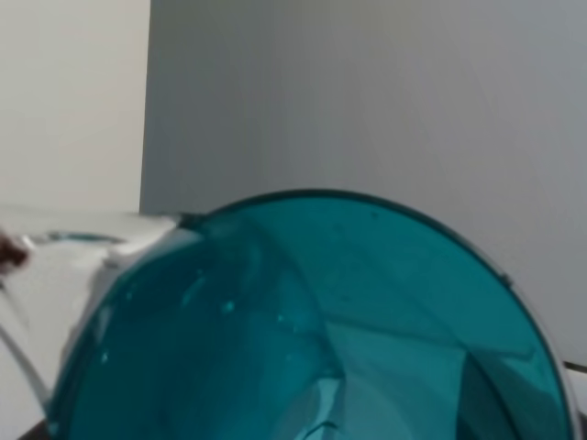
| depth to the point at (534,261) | 38.3cm |
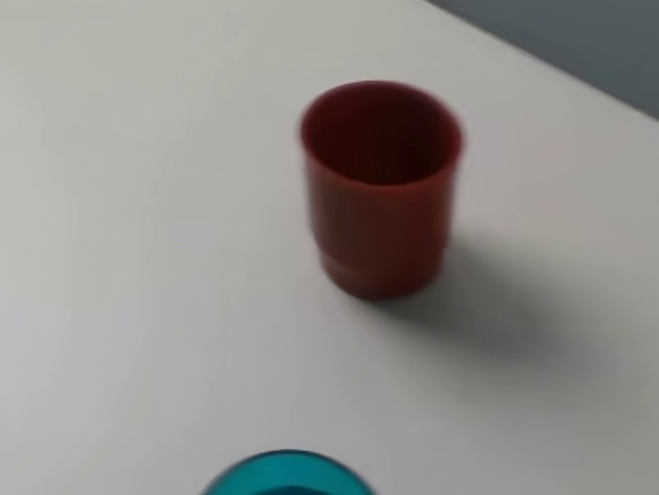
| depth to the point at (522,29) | 84.2cm |
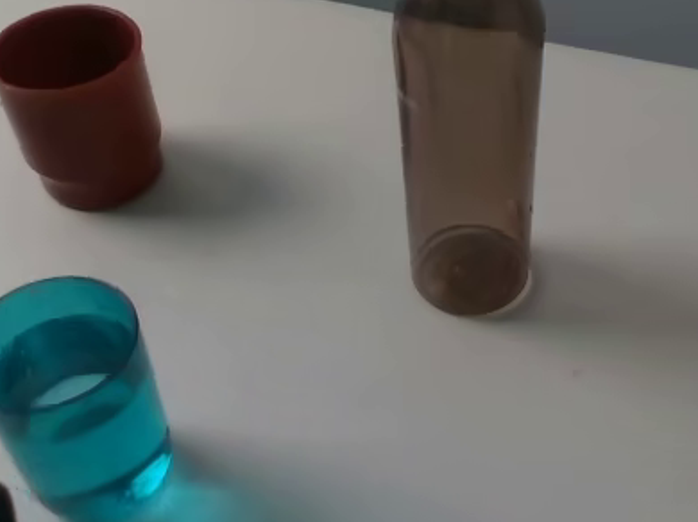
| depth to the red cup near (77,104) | 57.4cm |
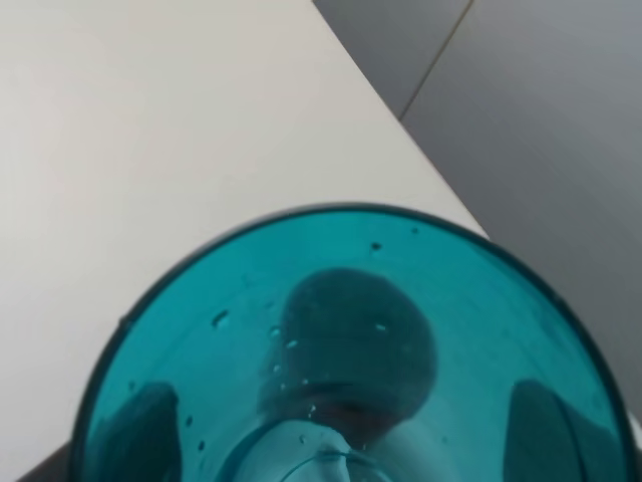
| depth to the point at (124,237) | 36.6cm |
